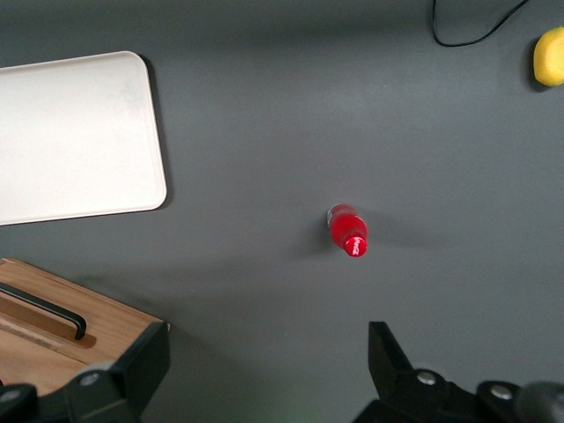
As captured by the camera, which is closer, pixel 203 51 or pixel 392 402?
pixel 392 402

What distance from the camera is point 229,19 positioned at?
55.4 cm

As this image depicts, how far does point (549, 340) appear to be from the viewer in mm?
614

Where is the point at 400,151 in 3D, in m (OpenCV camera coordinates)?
(0.193, -0.103, 0.571)

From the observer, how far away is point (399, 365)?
0.348 feet

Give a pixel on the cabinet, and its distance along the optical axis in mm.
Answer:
(107, 321), 577 mm

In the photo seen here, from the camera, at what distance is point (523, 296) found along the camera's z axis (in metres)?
0.603

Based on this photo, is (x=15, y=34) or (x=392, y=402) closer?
(x=392, y=402)

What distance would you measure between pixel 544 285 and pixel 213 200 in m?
0.606

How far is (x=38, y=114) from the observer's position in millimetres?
592

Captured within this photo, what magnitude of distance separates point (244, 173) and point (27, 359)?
0.410 metres

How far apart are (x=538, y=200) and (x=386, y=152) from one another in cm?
27.3

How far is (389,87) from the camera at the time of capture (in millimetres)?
555

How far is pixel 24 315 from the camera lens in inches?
19.79

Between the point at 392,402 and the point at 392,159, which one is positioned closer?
the point at 392,402

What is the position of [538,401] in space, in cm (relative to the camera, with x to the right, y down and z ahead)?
(6.4, 4.8, 8.5)

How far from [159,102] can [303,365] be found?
0.544 m

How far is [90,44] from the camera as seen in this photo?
56.9cm
